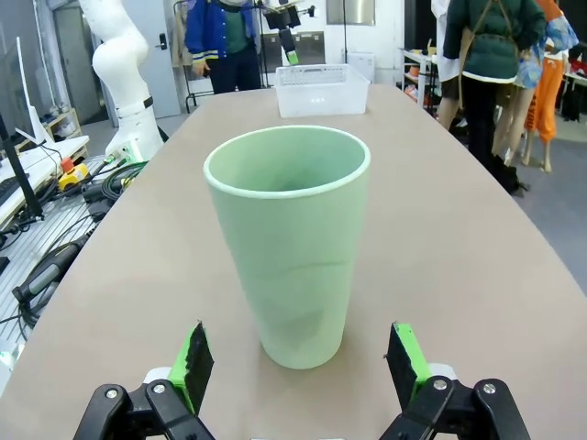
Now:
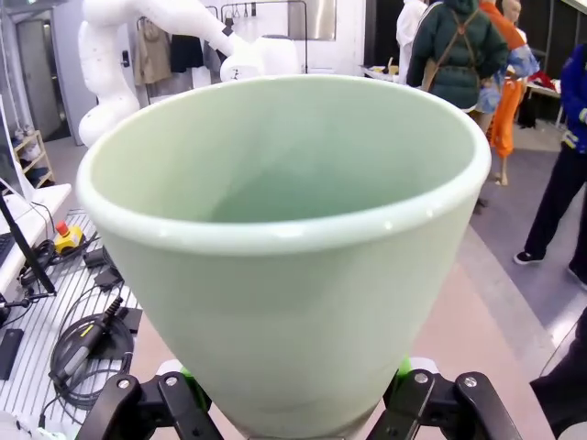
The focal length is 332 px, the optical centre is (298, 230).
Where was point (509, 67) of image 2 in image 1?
[548, 40]
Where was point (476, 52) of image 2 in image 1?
[513, 21]
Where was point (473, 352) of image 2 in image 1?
[519, 269]
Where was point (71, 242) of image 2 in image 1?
[74, 178]
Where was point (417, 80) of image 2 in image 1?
[454, 51]
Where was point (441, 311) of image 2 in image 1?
[473, 220]
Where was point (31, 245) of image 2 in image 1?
[36, 184]
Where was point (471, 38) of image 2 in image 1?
[507, 6]
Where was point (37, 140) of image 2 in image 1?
[72, 117]
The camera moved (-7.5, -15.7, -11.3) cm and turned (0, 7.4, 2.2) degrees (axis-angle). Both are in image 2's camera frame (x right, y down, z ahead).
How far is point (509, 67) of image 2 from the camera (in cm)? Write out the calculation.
In image 1: (548, 40)
Lens distortion: too large to triangulate
Depth ~ 165.3 cm
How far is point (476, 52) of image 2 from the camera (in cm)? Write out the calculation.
In image 1: (513, 21)
Lens distortion: too large to triangulate
Depth ~ 150.9 cm
